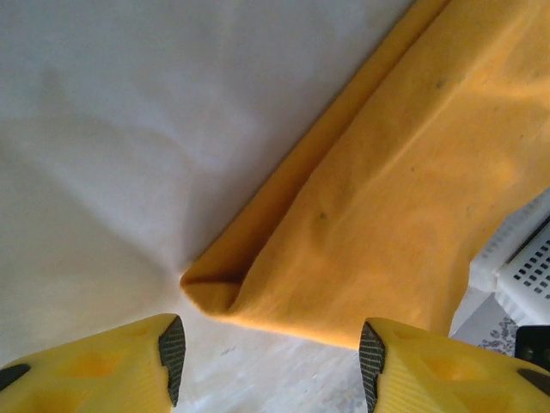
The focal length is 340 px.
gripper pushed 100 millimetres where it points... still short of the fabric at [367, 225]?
no
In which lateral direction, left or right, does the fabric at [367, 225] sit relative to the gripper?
right
